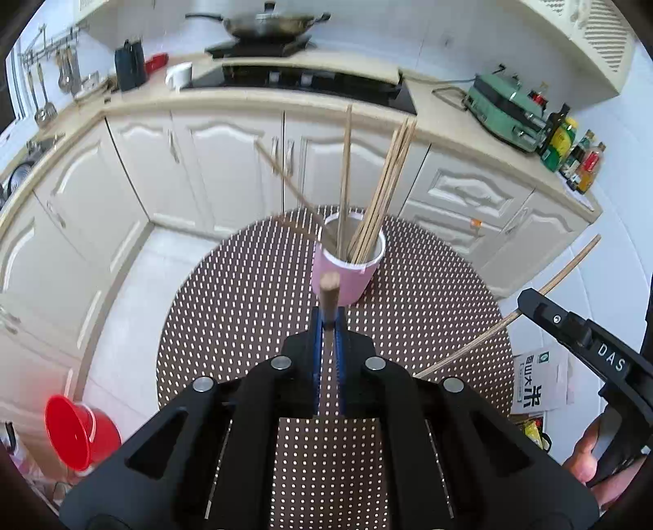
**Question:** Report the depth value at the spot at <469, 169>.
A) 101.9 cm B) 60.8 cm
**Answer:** B

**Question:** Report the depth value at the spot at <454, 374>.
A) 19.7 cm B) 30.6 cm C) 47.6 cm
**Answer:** B

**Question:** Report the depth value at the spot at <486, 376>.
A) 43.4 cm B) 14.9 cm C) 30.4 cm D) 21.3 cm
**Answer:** C

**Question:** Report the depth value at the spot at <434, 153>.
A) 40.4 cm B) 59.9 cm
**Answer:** B

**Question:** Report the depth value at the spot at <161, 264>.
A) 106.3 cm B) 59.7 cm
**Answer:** A

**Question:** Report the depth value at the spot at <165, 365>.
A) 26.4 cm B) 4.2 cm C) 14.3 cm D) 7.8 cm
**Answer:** A

